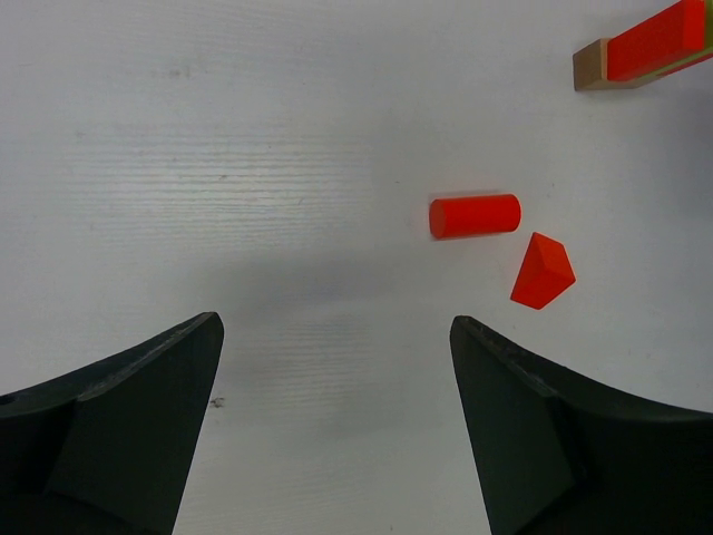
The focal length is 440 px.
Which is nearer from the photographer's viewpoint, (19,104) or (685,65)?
(19,104)

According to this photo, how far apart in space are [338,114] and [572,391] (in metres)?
0.215

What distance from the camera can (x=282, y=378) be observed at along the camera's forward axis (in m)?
0.260

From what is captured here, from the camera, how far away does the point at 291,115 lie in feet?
0.819

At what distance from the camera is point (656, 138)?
0.998 ft

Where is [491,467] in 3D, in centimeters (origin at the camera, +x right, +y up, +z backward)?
(3.6, -5.0, -11.2)

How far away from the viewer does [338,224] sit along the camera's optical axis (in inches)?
10.25

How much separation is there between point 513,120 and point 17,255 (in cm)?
29.8

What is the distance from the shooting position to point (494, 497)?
0.361 feet

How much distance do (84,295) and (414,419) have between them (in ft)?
0.685

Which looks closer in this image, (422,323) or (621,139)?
(422,323)

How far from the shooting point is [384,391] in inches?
10.84

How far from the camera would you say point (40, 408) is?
6.8cm

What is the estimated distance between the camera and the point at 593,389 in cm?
8.3

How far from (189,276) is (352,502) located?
17.4cm

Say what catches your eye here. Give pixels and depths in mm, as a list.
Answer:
- tower (641, 50): 243 mm

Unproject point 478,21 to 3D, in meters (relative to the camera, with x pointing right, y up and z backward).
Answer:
(0.079, 0.158, -0.269)

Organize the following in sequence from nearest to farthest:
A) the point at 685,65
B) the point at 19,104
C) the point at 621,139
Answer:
the point at 19,104 → the point at 685,65 → the point at 621,139
